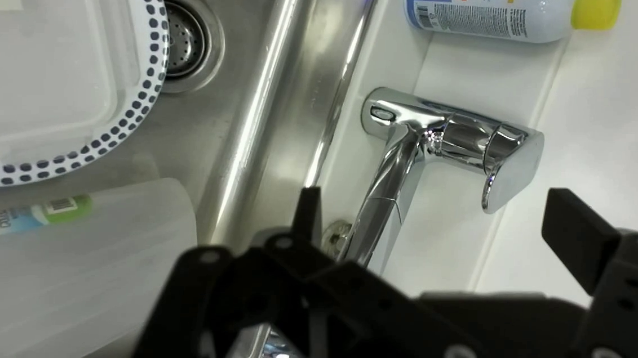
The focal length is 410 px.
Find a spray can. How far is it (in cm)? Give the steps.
Pixel: (498, 3)
Opposite edges: (404, 3), (620, 6)
Span in the image = √((620 - 404)² + (6 - 3)²) = 216 px
Physical span ≈ 20.4 cm
Distance = focal length × physical span / span in the image = 410 × 20.4 / 216 = 38.7 cm
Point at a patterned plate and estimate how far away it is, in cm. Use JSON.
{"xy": [142, 94], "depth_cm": 42.0}
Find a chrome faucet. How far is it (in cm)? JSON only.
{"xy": [464, 136], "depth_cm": 38.3}
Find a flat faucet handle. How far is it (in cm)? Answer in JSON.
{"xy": [514, 173], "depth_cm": 32.7}
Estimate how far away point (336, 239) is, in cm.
48.1
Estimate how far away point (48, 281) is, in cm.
35.0
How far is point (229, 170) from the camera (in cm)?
51.0
